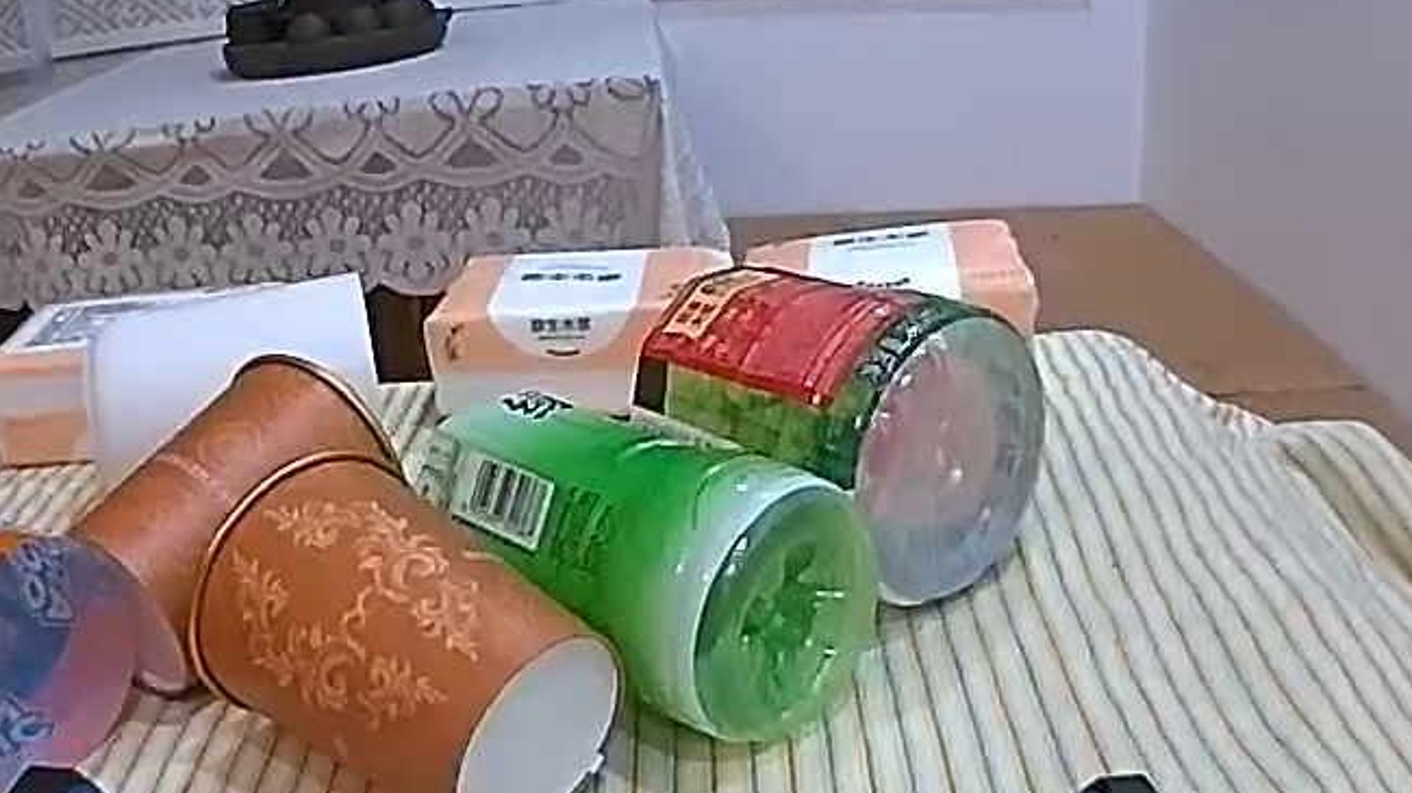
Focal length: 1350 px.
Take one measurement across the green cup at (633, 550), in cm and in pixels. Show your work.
Actual size ≈ 12.8 cm
Edge pixels: (422, 456), (860, 651)
Apparent size = √((860 - 422)² + (651 - 456)²) = 479 px
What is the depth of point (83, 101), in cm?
136.6
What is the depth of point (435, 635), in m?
0.275
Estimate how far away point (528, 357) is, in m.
0.485
